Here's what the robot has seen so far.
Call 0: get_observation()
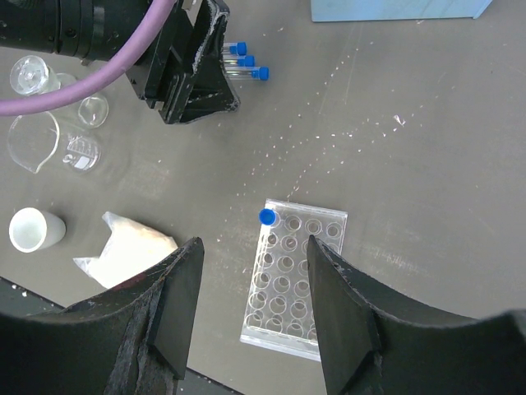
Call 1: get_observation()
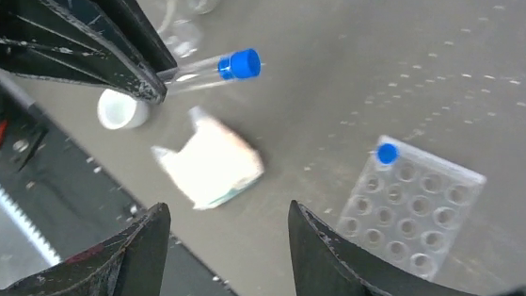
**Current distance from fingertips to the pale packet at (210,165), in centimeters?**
18.8

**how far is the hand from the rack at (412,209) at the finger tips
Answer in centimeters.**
21.0

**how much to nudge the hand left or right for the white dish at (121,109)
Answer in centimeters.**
left: 11.8

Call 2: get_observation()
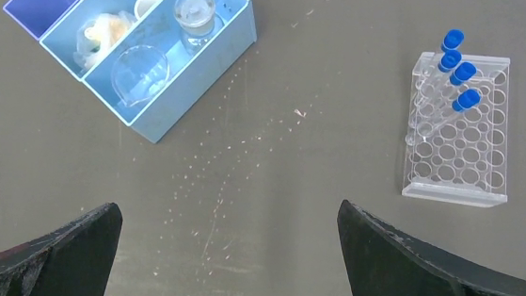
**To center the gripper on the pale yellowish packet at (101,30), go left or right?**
left

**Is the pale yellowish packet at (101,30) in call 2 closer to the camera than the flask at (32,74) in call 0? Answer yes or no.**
No

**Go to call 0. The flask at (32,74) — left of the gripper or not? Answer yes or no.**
Yes

